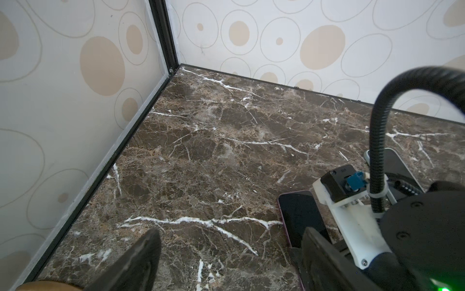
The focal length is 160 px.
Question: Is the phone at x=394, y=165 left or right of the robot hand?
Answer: right

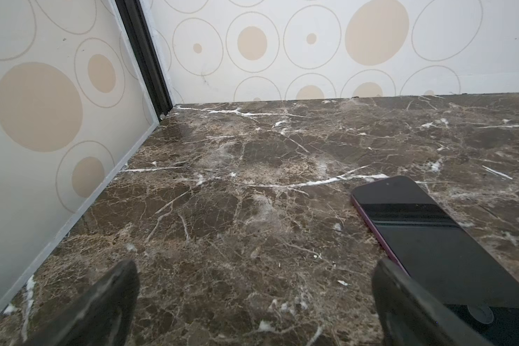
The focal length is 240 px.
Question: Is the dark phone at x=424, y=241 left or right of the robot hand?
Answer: right

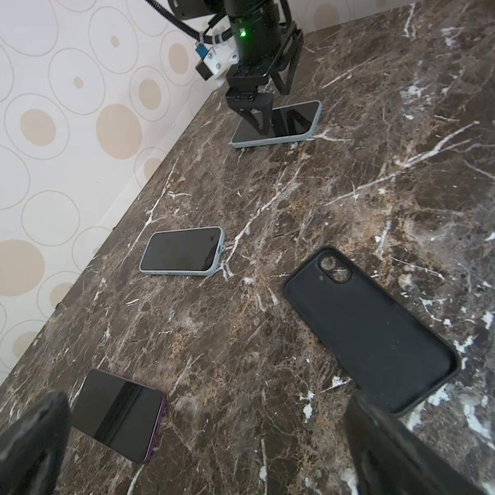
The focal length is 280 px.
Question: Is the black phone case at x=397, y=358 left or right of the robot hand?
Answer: right

